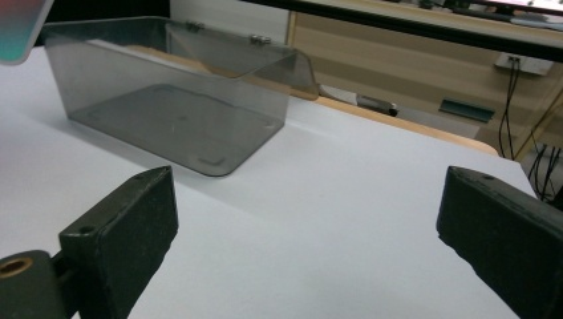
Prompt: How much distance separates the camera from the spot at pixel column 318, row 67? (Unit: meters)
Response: 1.492

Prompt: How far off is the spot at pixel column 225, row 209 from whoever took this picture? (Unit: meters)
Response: 0.243

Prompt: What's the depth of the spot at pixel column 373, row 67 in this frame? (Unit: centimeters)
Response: 136.8

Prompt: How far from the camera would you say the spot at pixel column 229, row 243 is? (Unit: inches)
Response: 8.4

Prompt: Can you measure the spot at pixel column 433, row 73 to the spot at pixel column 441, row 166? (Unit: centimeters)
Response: 110.2

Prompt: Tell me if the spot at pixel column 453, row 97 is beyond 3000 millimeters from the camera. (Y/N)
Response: N

